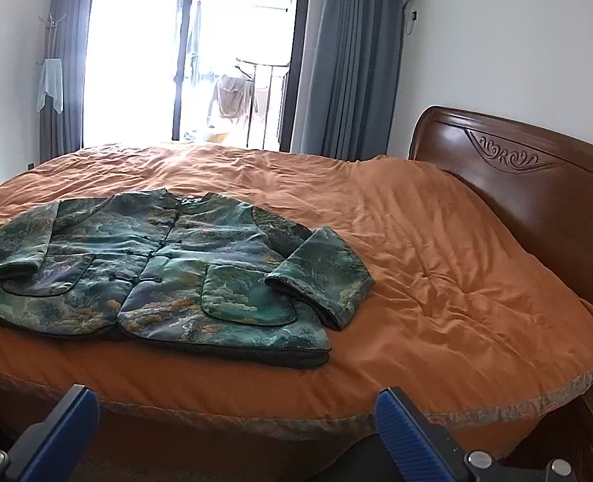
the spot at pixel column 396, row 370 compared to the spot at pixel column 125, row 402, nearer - The spot at pixel column 125, row 402
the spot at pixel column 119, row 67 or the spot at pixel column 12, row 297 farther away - The spot at pixel column 119, row 67
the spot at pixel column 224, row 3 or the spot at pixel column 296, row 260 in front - The spot at pixel column 296, row 260
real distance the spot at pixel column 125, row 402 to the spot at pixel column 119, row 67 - 3601 millimeters
